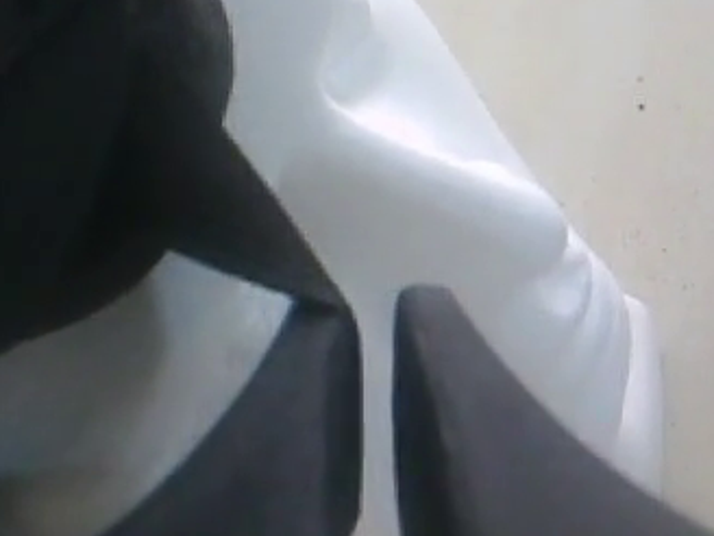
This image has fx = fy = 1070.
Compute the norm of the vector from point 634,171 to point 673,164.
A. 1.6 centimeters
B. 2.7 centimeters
A

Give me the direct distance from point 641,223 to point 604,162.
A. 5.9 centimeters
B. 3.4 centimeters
B

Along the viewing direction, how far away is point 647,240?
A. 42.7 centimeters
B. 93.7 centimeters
A

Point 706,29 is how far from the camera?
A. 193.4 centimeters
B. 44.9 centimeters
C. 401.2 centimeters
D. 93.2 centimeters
B

